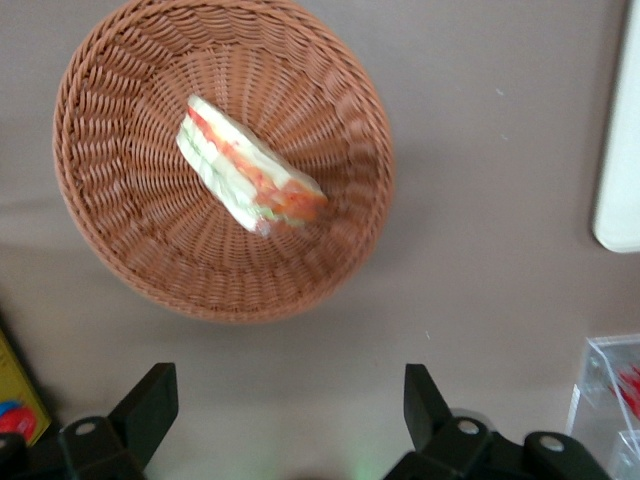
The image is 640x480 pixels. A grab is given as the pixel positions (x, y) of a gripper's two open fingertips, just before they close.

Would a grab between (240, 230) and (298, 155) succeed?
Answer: Yes

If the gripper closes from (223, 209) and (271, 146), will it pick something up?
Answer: Yes

